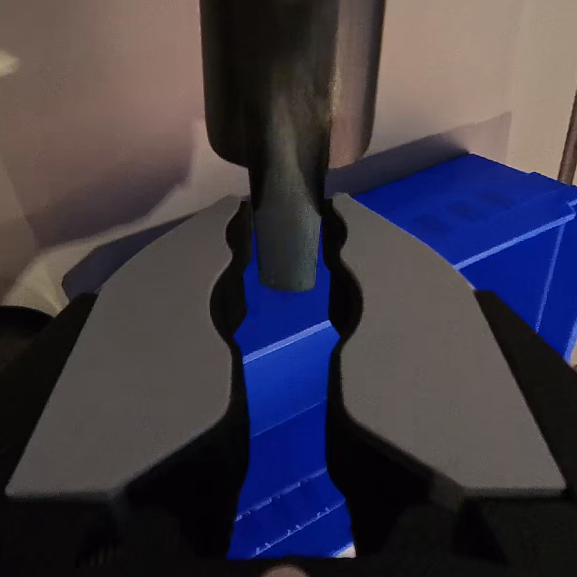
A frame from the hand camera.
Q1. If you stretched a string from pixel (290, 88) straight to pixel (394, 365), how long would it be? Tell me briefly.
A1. Measured point to point, pixel (290, 88) and pixel (394, 365) are 6.3 cm apart.

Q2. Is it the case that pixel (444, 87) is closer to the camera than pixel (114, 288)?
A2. No.

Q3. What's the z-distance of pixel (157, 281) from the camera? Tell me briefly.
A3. Pixel (157, 281) appears at a camera distance of 10.0 cm.

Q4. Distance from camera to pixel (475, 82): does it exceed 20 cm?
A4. Yes.

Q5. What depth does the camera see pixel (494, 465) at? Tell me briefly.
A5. From the lens, pixel (494, 465) is about 6.9 cm away.

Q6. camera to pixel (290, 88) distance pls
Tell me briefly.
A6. The camera is separated from pixel (290, 88) by 11.0 cm.

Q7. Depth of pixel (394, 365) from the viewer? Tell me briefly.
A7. From the viewpoint of this photo, pixel (394, 365) is 8.3 cm away.

